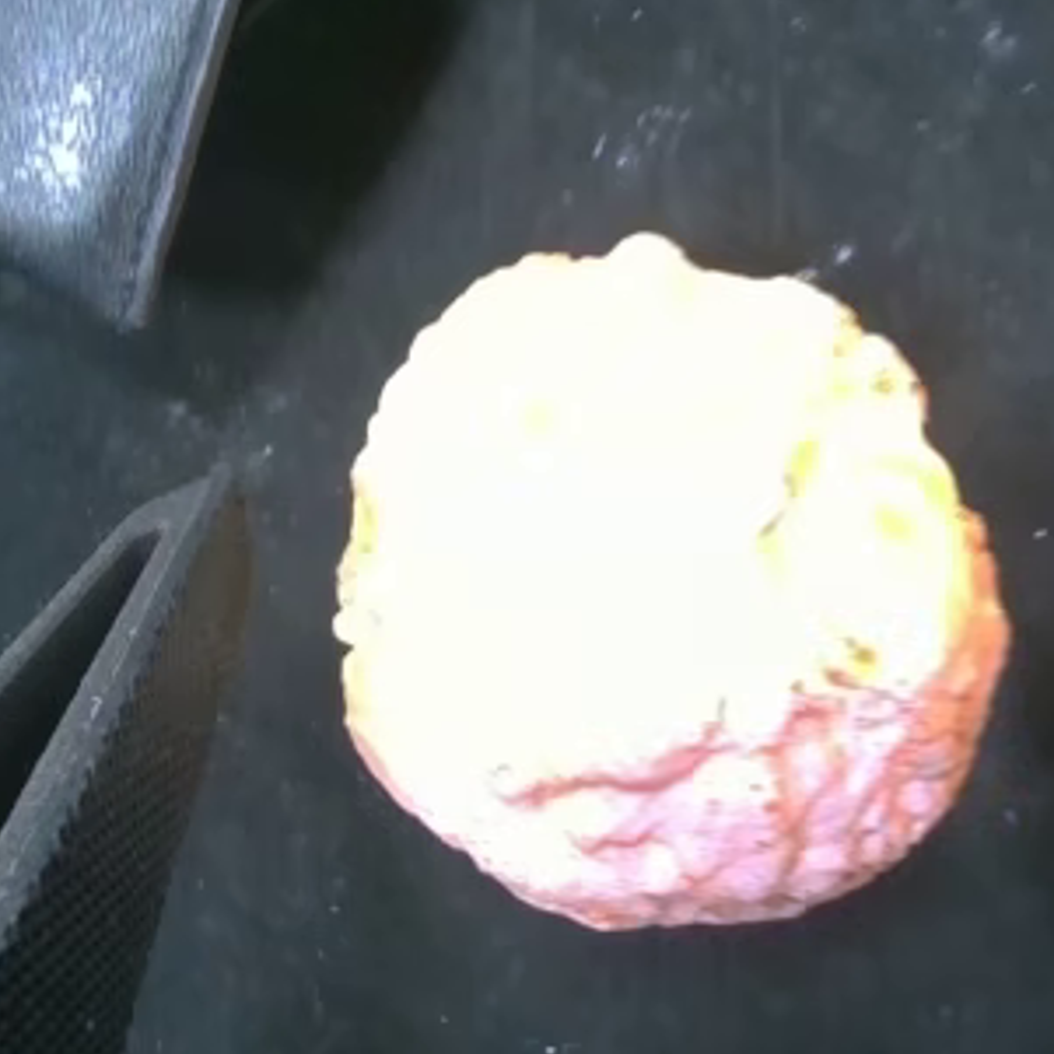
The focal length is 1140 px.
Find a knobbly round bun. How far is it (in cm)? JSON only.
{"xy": [670, 586], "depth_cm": 10.4}
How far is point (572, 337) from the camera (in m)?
0.117
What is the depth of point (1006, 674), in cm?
15.4
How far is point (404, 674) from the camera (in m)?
0.116
